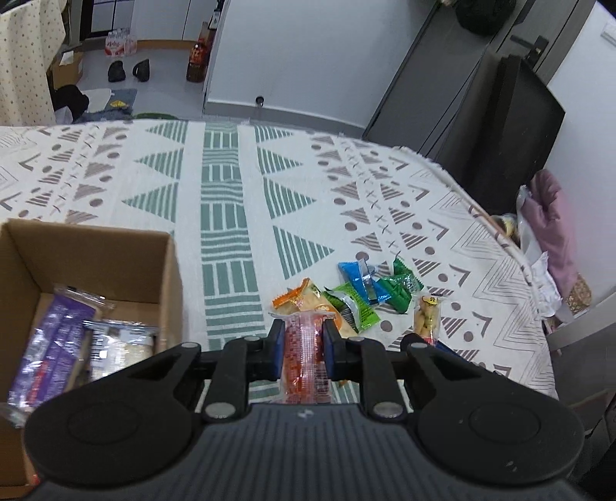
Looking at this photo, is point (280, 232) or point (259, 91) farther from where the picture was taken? point (259, 91)
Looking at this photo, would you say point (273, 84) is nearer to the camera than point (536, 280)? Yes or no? no
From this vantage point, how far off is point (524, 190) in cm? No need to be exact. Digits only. 57
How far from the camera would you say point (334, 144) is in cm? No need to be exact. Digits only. 49
